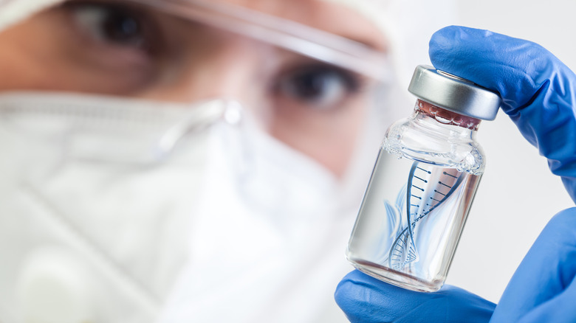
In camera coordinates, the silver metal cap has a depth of seven inches.
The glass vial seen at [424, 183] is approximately one inch in width.
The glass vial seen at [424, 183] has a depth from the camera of seven inches.
